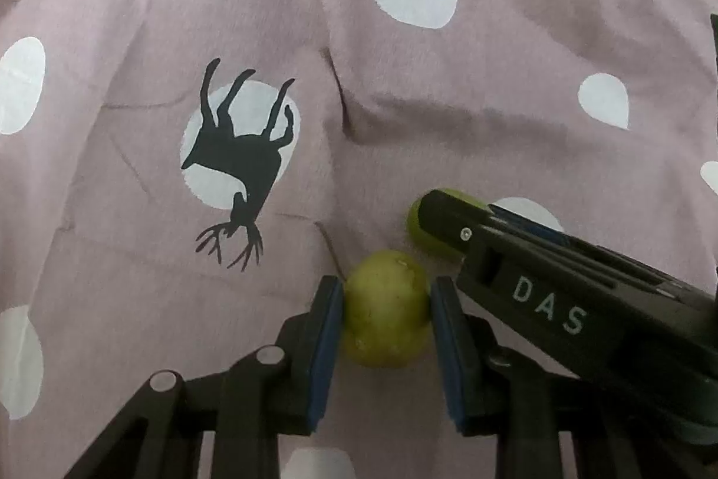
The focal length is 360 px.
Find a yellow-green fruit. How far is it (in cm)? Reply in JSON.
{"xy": [386, 310], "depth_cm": 11.3}
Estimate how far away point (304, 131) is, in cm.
16.7
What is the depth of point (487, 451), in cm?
13.4
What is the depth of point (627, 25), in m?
0.22
